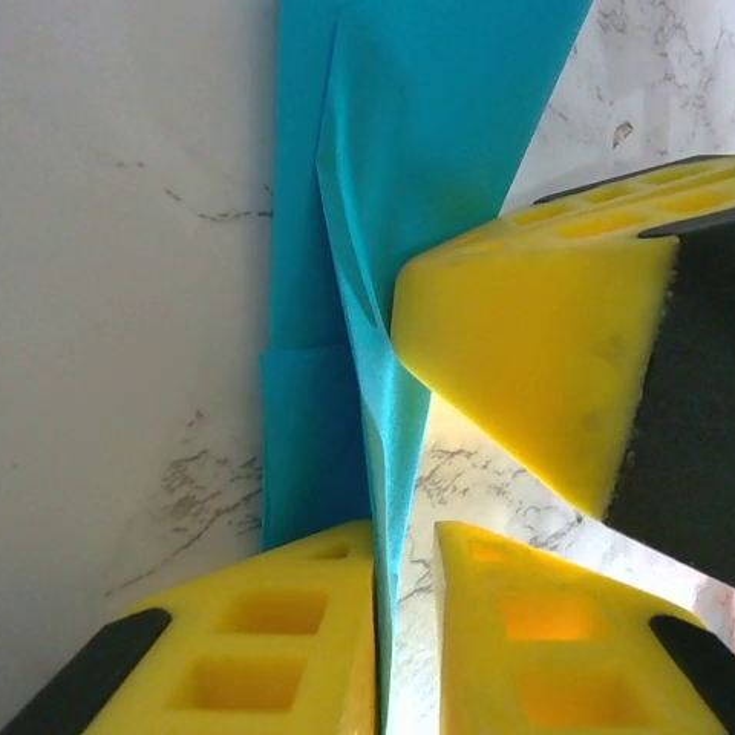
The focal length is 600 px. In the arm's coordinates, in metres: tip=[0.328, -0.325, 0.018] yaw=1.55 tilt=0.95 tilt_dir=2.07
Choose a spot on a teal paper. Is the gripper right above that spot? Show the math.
Teal paper: at (441, 84)
Spot straight below the gripper: (389, 544)
Gap right in the picture ≈ 0.009 m
Gap up in the picture ≈ 0.074 m
Picture right, in the arm's axes = (cos(yaw), sin(yaw)) = (cos(1.55), sin(1.55)) = (0.021, 1.000)
Picture up, in the arm's axes = (-sin(yaw), cos(yaw)) = (-1.000, 0.021)
Move = gap right × picture right + gap up × picture up = 0.009 × (0.021, 1.000) + 0.074 × (-1.000, 0.021) = (-0.074, 0.011) m
Goal = tip + move = (0.328, -0.325) + (-0.074, 0.011) = (0.254, -0.314) m
Distance to move = √((-0.074)² + 0.011²) = 0.075 m
Lined up (within 0.02 m)? 0.075 ≥ 0.02, so no
